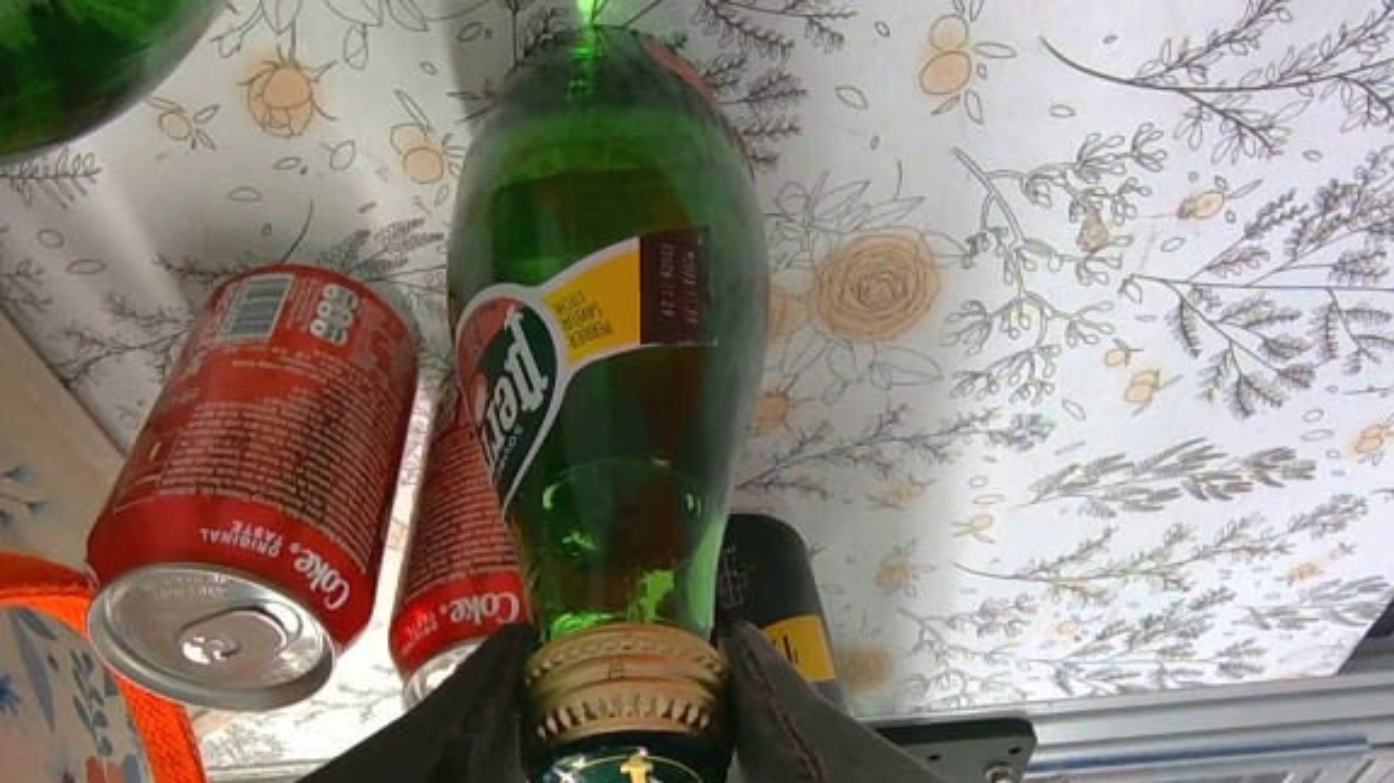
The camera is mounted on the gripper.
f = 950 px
the can near (236, 544) length	12.1 cm.
true width of the can near (236, 544)	6.2 cm.
nearer of the can near (236, 544) and the bottle near (607, 243)	The bottle.
